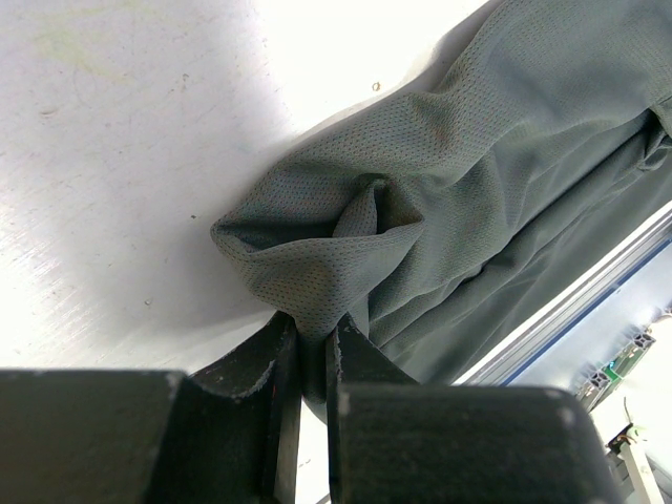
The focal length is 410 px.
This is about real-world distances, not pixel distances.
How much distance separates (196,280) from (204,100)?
0.05 meters

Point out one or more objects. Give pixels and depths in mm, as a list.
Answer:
- shirt (473, 158): 134 mm

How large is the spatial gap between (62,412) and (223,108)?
78 mm

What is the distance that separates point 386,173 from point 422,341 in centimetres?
12.8

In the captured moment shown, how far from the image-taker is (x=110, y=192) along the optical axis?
92mm

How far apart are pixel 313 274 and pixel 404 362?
0.13 meters

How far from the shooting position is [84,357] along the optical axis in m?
0.12

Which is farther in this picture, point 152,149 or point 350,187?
point 350,187

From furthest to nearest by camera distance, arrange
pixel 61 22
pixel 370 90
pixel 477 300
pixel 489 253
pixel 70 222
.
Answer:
pixel 477 300 > pixel 489 253 > pixel 370 90 > pixel 70 222 > pixel 61 22

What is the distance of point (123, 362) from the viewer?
124mm

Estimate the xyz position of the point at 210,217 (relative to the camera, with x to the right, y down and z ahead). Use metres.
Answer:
(-0.033, -0.010, 0.111)

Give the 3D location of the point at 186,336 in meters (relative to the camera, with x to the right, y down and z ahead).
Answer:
(-0.048, 0.026, 0.132)

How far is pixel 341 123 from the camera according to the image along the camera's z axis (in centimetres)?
11.5

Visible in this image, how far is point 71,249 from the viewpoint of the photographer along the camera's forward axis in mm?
95

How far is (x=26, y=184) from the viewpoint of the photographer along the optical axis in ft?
0.27

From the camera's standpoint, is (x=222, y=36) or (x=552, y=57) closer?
(x=222, y=36)

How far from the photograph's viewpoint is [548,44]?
13.6cm

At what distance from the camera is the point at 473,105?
122 millimetres
